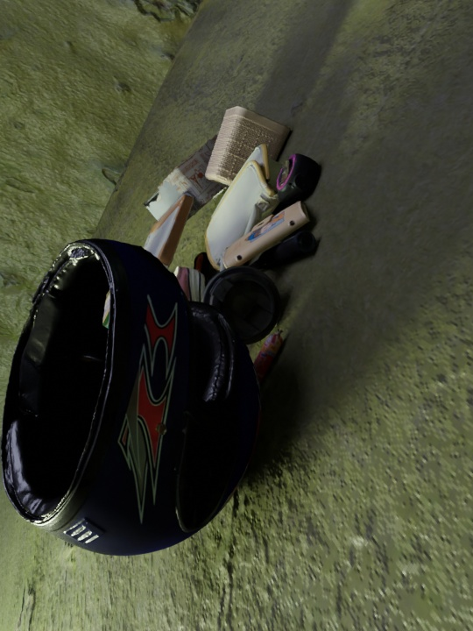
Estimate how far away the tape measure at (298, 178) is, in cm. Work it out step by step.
Edges: (309, 157), (277, 210)
Physical span parallel to the image plane ≈ 7.9 cm
Span in the image = √((309 - 277)² + (210 - 157)²) = 62 px
Focal length ≈ 800 px
Distance = focal length × physical span / span in the image = 800 × 7.9 / 62 = 101.9 cm
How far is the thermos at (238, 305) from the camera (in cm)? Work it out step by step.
Edges: (218, 272), (274, 327)
Physical span parallel to the image plane ≈ 9.6 cm
Span in the image = √((274 - 218)² + (327 - 272)²) = 78 px
Distance = focal length × physical span / span in the image = 800 × 9.6 / 78 = 98.5 cm
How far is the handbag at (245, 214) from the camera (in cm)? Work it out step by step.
Edges: (265, 144), (216, 269)
Physical span parallel to the image plane ≈ 18.5 cm
Span in the image = √((265 - 216)² + (269 - 144)²) = 134 px
Distance = focal length × physical span / span in the image = 800 × 18.5 / 134 = 110.4 cm
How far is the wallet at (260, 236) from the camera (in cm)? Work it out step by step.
Edges: (220, 267), (306, 207)
Physical span parallel to the image plane ≈ 13.0 cm
Span in the image = √((306 - 220)² + (267 - 207)²) = 105 px
Distance = focal length × physical span / span in the image = 800 × 13.0 / 105 = 99.0 cm
